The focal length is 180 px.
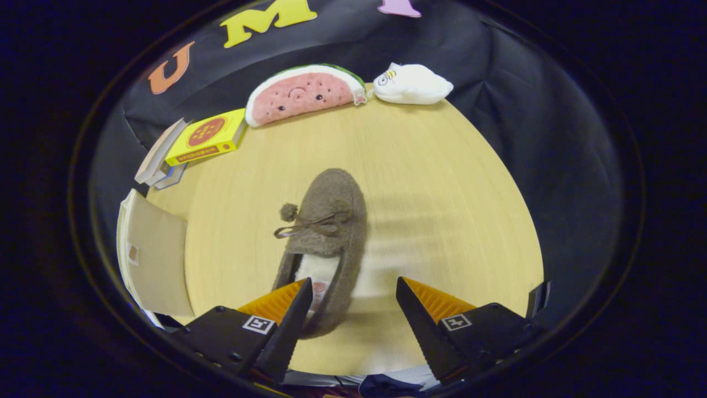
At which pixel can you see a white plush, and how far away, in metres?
[412,84], 0.306 metres

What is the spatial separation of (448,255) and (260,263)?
0.281 meters

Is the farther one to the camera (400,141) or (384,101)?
(384,101)

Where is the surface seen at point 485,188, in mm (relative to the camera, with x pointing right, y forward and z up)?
(242, 277, 29)

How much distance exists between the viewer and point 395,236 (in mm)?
243

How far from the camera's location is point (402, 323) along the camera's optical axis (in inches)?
7.25

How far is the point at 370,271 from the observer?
0.222 metres

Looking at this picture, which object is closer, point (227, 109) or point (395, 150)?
point (395, 150)

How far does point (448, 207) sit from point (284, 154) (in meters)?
0.322

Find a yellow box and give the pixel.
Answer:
(206,137)

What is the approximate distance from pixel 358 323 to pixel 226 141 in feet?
1.632

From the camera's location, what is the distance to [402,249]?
0.235 m

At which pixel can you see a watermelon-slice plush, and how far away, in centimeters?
(301,94), 31.9 centimeters

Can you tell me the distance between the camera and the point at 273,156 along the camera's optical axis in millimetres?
325

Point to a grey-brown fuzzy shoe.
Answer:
(327,232)

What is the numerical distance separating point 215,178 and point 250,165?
106 millimetres

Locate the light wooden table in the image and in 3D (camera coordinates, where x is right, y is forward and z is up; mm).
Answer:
[430, 183], at (121, 283, 37)

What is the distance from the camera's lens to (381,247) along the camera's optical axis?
23.7 cm

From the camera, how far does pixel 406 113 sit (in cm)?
38.0

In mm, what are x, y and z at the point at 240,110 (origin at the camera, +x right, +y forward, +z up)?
(-365, 383, 326)

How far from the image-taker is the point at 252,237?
0.247 metres
